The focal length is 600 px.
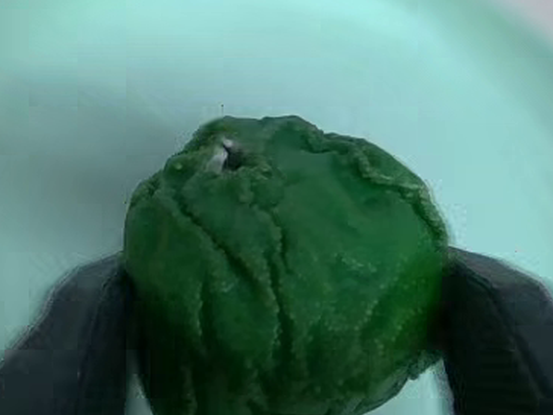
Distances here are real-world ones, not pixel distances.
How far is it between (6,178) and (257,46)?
9.0 centimetres

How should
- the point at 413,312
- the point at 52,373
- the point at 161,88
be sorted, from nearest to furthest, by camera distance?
the point at 52,373 < the point at 413,312 < the point at 161,88

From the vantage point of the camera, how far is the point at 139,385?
3.50 inches

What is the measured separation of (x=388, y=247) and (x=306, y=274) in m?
0.013

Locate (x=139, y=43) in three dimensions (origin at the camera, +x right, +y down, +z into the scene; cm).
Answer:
(-4.0, -4.8, 17.5)

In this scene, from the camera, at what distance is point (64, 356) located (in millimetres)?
66

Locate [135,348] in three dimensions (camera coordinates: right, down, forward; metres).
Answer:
(-0.021, 0.021, 0.086)

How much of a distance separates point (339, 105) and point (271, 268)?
4.65 inches

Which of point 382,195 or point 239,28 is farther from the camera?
point 239,28

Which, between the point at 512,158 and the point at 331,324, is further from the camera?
the point at 512,158

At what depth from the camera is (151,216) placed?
0.276 ft

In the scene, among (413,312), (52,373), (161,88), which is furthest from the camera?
(161,88)

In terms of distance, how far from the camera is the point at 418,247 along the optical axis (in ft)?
0.278

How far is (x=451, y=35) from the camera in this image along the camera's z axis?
204mm

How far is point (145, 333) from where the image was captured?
0.276 ft

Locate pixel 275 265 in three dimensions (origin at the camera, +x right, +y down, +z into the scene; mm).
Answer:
(0, 7, 76)

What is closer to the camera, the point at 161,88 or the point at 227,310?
the point at 227,310

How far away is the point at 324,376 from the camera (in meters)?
0.077

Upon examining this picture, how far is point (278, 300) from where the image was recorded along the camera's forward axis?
0.075 meters

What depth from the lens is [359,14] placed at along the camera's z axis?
0.205 m

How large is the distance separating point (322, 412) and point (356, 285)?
0.72 inches
